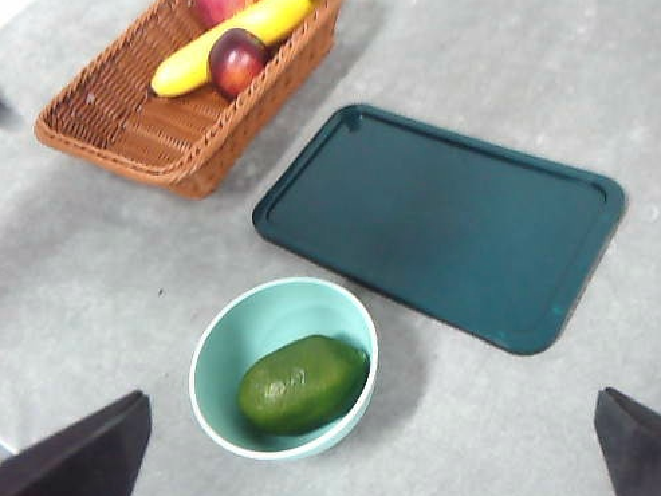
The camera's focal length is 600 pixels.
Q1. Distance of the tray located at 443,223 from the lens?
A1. around 467 mm

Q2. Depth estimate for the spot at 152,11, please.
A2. around 626 mm

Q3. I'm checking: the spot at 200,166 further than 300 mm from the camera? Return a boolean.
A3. true

